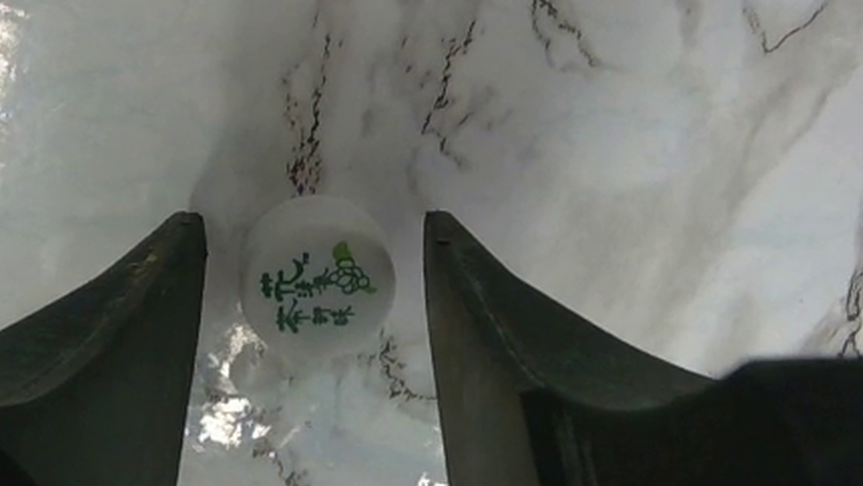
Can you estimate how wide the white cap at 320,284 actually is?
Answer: Approximately 2.8 centimetres.
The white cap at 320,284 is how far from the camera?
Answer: Approximately 14.4 centimetres.
